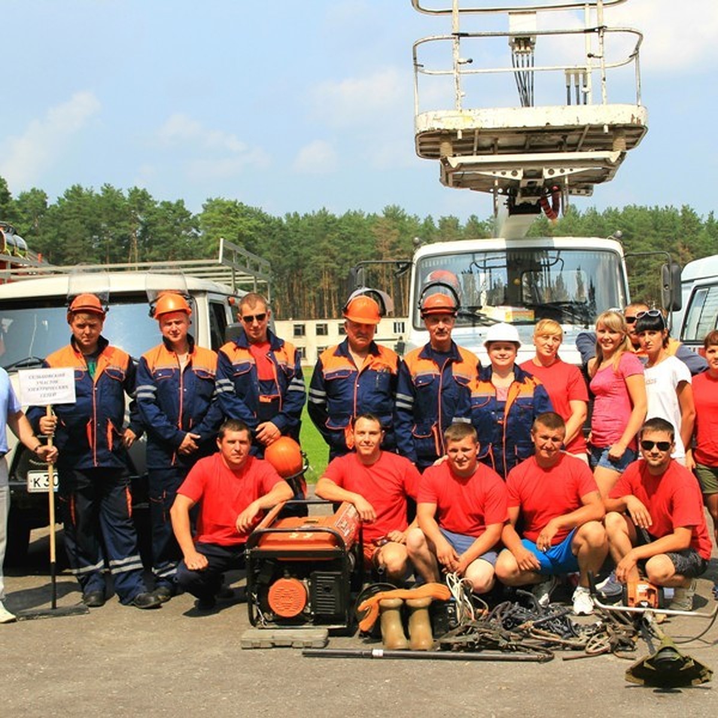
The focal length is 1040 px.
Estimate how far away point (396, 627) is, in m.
5.92
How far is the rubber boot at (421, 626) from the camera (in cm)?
588.7
